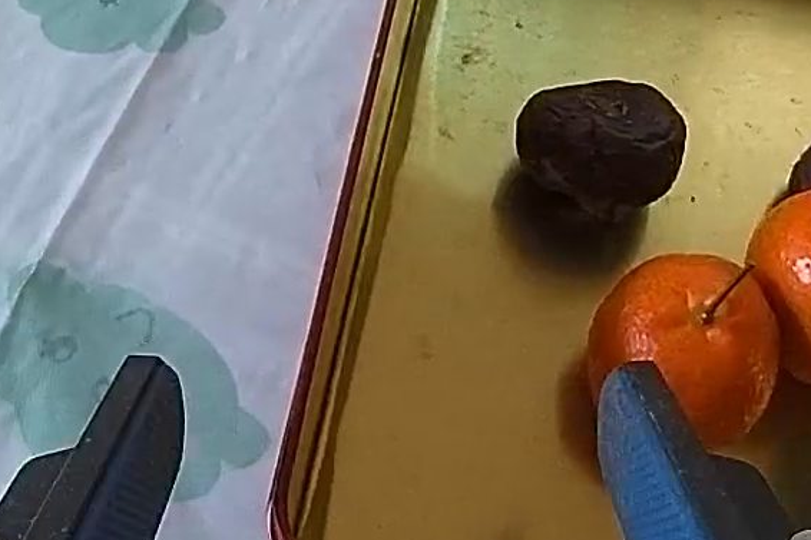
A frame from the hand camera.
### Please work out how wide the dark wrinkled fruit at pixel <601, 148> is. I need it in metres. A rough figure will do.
0.04 metres, roughly.

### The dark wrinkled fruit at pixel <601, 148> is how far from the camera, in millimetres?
Depth: 182 millimetres.

